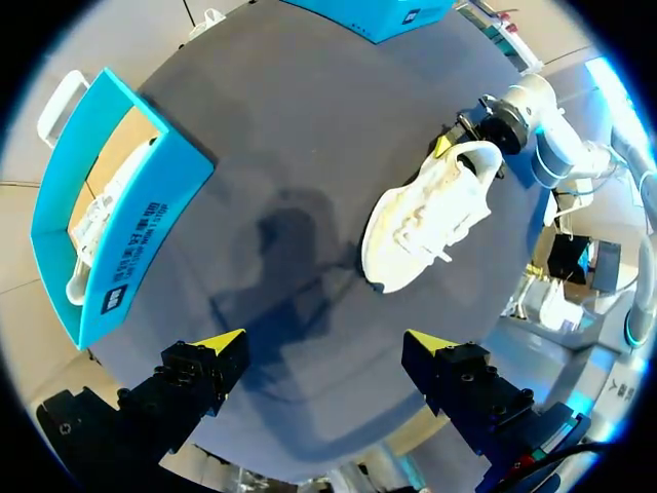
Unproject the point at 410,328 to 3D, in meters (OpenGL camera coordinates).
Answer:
(0.148, -0.137, -0.351)

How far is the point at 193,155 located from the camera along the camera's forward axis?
206 mm

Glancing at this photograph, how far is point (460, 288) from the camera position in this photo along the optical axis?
35.9cm

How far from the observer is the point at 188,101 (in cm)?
25.4

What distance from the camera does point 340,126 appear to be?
0.984 ft

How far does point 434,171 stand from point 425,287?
0.643 feet

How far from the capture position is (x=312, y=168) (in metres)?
0.301

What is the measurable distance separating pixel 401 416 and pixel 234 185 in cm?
58.3

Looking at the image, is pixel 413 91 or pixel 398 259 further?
pixel 413 91

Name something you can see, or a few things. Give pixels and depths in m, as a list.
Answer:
- sneaker (426, 216): 0.238 m

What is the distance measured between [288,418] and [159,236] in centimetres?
41.0

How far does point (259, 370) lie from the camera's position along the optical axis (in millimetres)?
320

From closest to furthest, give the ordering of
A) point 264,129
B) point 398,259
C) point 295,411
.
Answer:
point 398,259, point 264,129, point 295,411

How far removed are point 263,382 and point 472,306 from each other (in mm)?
437

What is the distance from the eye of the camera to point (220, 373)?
0.072 meters

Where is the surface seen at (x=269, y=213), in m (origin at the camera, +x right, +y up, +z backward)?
(-0.082, 0.054, -0.299)

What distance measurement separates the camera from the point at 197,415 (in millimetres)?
48

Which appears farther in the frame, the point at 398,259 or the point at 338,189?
the point at 338,189
